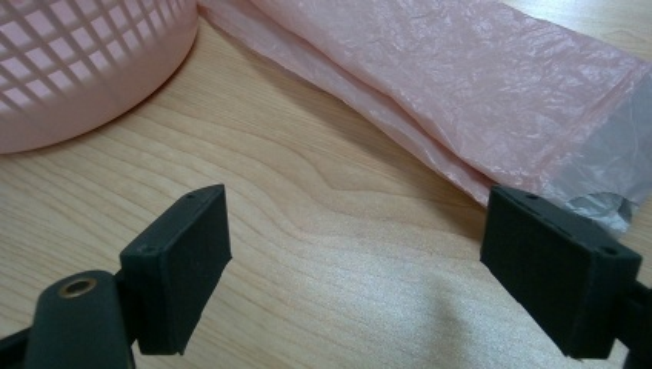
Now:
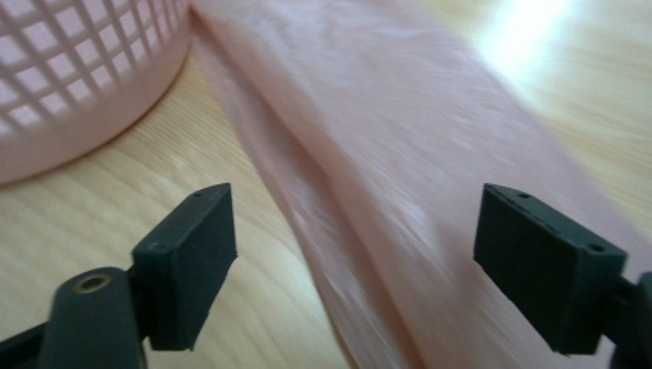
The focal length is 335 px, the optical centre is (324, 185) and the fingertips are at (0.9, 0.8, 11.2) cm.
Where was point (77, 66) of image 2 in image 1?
[76, 50]
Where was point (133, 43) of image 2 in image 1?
[124, 34]
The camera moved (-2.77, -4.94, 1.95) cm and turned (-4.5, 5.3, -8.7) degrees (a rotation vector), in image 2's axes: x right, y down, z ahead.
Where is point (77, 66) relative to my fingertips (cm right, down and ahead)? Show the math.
Same point in image 1: (76, 50)
Lens distortion: small
Corrected for the turn = (76, 50) rotated by (4.5, -5.3, 8.7) degrees = (41, -37)
Shift in y = -37 - 66 = -103 px
Pixels from centre = -37 - 185 = -222 px
Depth = (focal length * move down - pixels from centre * move ahead) / shift = (335 * (-4.94) - (-222) * 1.95) / (-103) = (-1654.9 - (-432.9)) / (-103) = -1222 / (-103) = 11.9 cm
Right of the camera = (x - centre x) * depth / focal length = (77 - 324) * 11.9 / 335 = -8.8 cm
Down from the camera = (y - centre y) * depth / focal length = (66 - 185) * 11.9 / 335 = -4.2 cm
From the fingertips = (right, down, depth) - fingertips = (-8.8, -4.2, 11.9) - (0.9, 0.8, 11.2) = (-9.7, -5.0, 0.7) cm
Is that point where the fingertips would close? no
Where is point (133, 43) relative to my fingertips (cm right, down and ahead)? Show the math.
Same point in image 1: (124, 34)
Lens distortion: small
Corrected for the turn = (124, 34) rotated by (4.5, -5.3, 8.7) degrees = (100, -44)
Shift in y = -44 - 43 = -87 px
Pixels from centre = -44 - 185 = -229 px
Depth = (focal length * move down - pixels from centre * move ahead) / shift = (335 * (-4.94) - (-229) * 1.95) / (-87) = (-1654.9 - (-446.55)) / (-87) = -1208.35 / (-87) = 13.9 cm
Right of the camera = (x - centre x) * depth / focal length = (133 - 324) * 13.9 / 335 = -7.9 cm
Down from the camera = (y - centre y) * depth / focal length = (43 - 185) * 13.9 / 335 = -5.9 cm
From the fingertips = (right, down, depth) - fingertips = (-7.9, -5.9, 13.9) - (0.9, 0.8, 11.2) = (-8.8, -6.7, 2.7) cm
Is that point where the fingertips would close? no
